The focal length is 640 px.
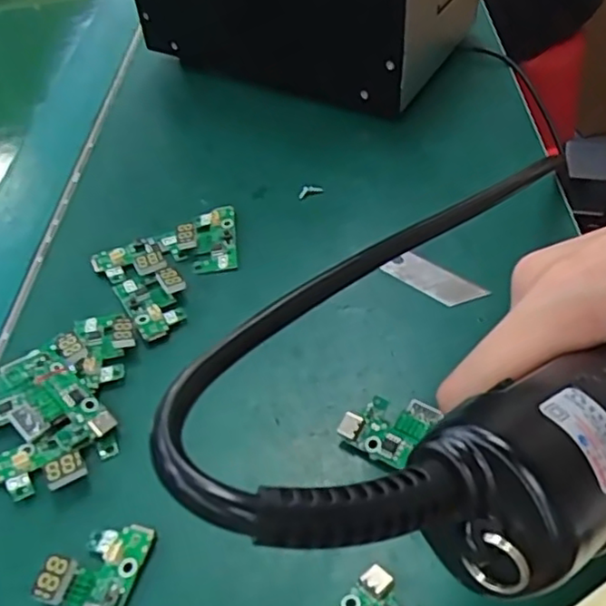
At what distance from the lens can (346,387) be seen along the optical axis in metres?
0.238

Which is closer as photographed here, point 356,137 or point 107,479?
point 107,479

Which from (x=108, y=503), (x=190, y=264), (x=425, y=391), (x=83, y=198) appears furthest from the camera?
(x=83, y=198)

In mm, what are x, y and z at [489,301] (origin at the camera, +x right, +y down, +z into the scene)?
(76, -1, 258)

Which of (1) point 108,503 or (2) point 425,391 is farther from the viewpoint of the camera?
(2) point 425,391

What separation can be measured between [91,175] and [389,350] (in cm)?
19.6

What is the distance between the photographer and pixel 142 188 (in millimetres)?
333

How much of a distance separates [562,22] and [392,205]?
2.679 ft

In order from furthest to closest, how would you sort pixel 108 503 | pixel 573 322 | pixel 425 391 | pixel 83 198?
pixel 83 198
pixel 425 391
pixel 108 503
pixel 573 322

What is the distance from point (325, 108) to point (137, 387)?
20.6 cm

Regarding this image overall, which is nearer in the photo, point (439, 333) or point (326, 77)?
point (439, 333)

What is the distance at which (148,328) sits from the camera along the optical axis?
0.848 feet

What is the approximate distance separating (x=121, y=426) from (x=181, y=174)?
0.156 m

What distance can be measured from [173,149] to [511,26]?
73.1cm

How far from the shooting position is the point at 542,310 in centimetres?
16.7

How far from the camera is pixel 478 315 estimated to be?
254 millimetres

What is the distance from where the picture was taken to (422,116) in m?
0.357

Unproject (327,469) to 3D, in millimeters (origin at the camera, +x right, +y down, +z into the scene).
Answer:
(9, 56, 216)

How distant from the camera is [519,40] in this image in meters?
0.926

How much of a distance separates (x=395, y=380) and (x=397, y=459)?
37 mm

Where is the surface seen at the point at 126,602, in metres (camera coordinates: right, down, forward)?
(-0.051, 0.087, 0.189)

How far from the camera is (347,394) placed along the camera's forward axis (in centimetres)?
23.6

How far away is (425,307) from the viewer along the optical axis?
261mm
